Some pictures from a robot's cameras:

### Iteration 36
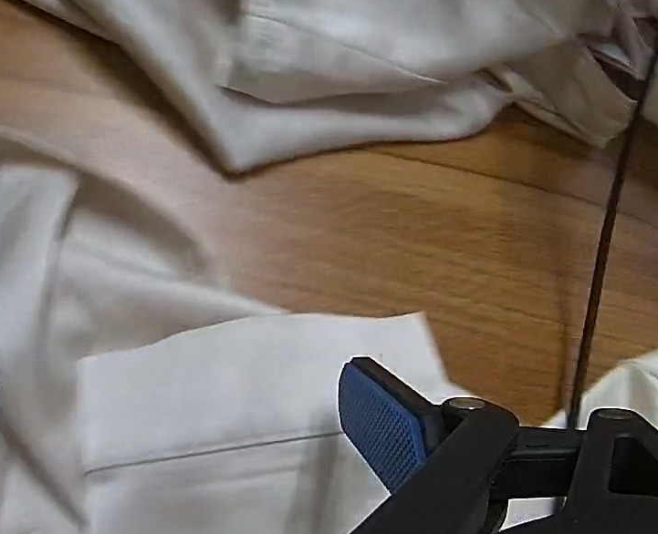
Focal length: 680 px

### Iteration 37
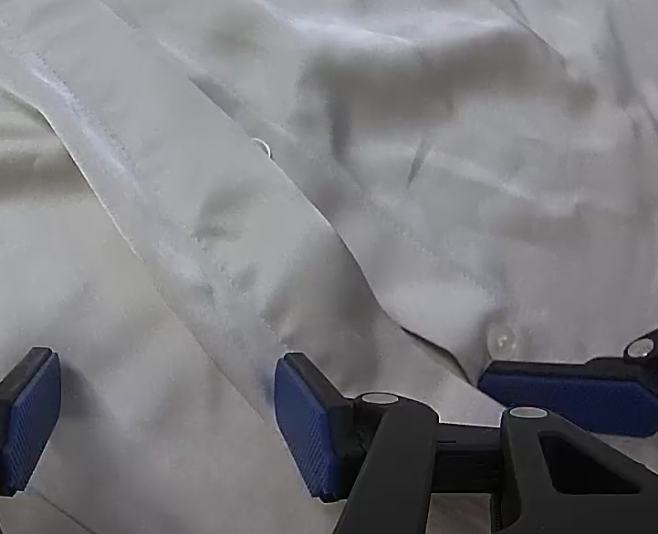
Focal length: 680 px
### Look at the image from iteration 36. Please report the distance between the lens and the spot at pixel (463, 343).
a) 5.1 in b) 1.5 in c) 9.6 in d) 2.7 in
c

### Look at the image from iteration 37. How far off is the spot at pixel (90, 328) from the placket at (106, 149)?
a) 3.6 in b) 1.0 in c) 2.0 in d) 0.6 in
c


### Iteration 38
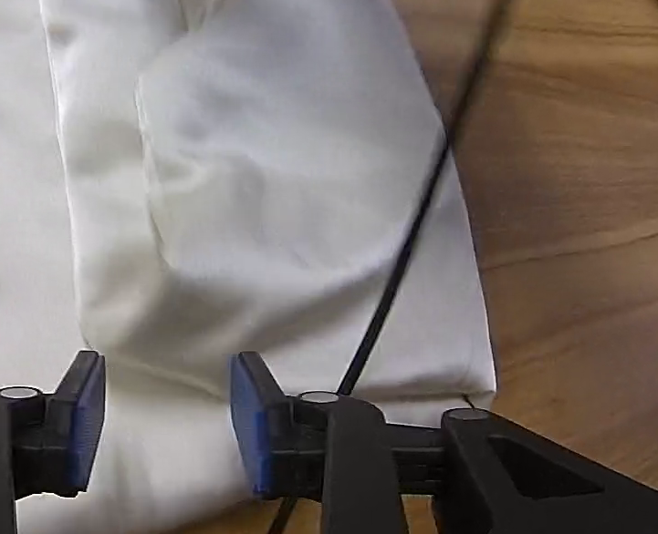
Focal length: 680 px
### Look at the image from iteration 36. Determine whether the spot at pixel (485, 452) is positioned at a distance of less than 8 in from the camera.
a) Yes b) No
a

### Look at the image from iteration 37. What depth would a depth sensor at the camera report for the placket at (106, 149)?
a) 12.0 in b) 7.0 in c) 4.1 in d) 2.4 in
b

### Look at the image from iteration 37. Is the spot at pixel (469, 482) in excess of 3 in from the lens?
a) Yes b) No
a

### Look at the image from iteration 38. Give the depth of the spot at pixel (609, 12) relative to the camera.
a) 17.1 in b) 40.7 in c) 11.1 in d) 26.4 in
a

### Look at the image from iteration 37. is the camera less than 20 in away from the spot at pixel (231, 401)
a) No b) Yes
b

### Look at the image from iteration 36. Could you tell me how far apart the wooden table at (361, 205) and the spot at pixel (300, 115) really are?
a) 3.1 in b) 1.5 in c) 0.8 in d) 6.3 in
b

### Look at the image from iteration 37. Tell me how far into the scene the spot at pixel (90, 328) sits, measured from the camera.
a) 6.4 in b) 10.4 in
a

